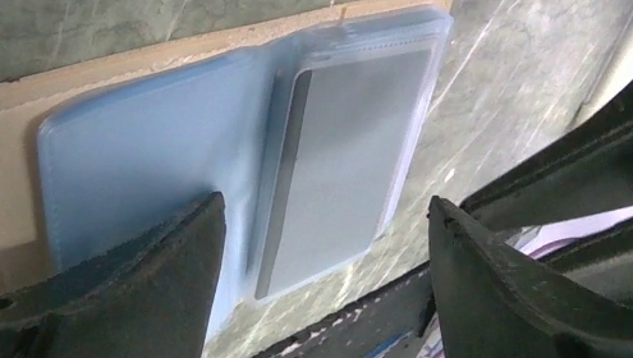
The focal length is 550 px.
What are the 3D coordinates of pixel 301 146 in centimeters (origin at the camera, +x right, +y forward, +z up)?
(-0.4, 15.3, 0.9)

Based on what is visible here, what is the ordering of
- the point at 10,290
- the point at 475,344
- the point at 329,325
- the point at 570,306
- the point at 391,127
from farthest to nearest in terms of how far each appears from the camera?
the point at 329,325
the point at 391,127
the point at 10,290
the point at 475,344
the point at 570,306

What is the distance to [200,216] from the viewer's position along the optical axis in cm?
12.9

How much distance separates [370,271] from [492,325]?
0.217 metres

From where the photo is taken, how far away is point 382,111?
0.168 m

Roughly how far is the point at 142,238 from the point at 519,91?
29.2cm

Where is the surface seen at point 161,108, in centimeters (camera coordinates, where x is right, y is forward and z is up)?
(-3.2, 11.7, 1.5)

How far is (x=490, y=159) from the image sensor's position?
1.216 feet

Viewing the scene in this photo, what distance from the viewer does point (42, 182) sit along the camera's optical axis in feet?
0.352

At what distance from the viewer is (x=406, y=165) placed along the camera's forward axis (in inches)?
8.16

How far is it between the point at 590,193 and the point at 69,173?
13.2cm

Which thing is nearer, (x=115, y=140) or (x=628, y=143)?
(x=115, y=140)

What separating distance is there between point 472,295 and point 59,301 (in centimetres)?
6.6

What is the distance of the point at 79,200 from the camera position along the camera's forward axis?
0.114 metres

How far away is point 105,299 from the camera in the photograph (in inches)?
3.22

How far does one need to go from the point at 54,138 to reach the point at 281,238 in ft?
0.275

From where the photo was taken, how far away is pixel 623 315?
0.071 m

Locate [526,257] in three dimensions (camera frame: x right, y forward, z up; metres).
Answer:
(0.038, 0.098, -0.014)

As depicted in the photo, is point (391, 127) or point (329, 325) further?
point (329, 325)

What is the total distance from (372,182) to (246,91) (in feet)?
0.232

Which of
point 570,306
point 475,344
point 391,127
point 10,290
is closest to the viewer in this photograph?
point 570,306

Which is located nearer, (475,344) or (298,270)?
(475,344)

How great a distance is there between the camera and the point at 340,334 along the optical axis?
31.4 cm
